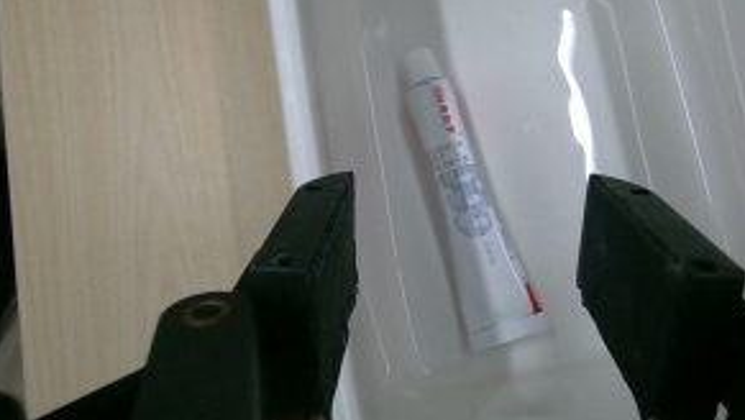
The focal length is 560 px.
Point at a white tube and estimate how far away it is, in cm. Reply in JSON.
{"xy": [472, 203], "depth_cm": 23.9}
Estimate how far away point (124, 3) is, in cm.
27.7
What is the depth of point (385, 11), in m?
0.275
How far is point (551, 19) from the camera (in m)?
0.275
